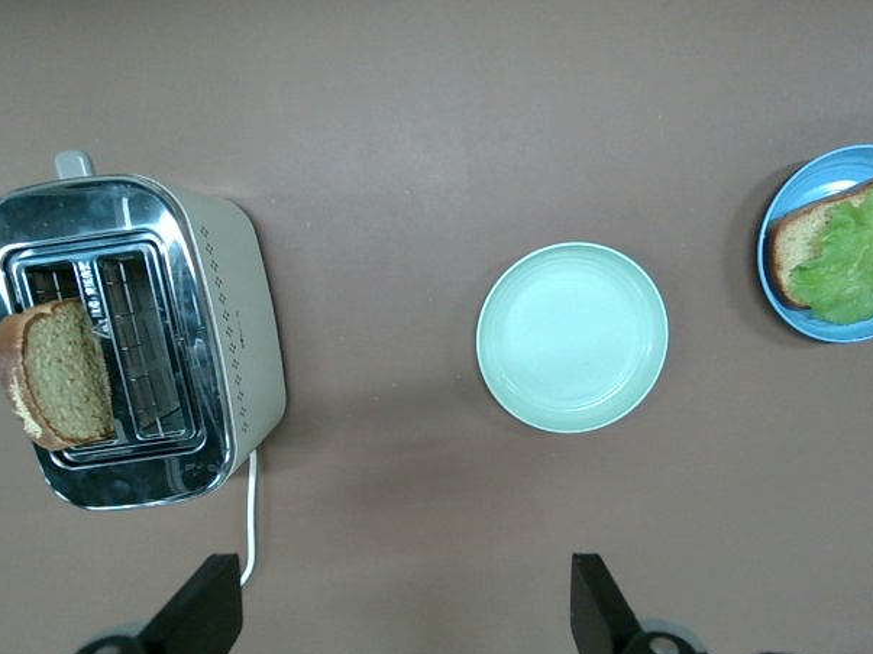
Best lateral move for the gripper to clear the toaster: right.
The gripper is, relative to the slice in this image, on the right.
